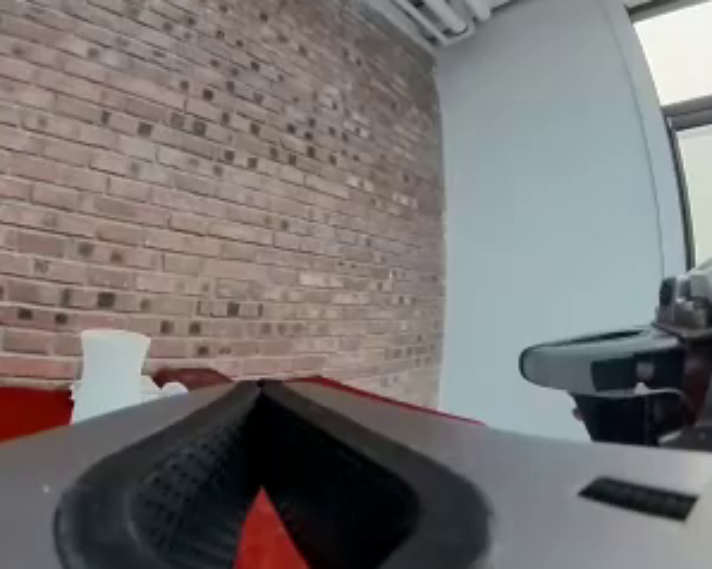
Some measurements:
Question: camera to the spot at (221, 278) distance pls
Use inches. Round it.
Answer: 39 in

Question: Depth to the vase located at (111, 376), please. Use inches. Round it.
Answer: 13 in

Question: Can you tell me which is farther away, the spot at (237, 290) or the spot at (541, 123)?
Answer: the spot at (541, 123)

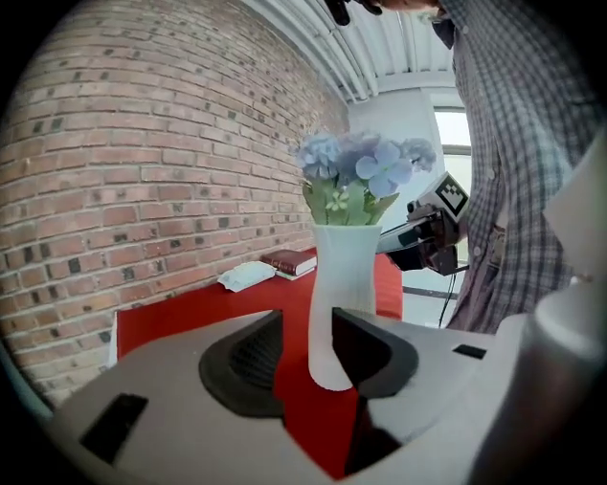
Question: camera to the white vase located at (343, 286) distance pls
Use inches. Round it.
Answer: 6 in

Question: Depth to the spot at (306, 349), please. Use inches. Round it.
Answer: 10 in

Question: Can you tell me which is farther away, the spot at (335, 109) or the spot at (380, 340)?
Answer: the spot at (335, 109)

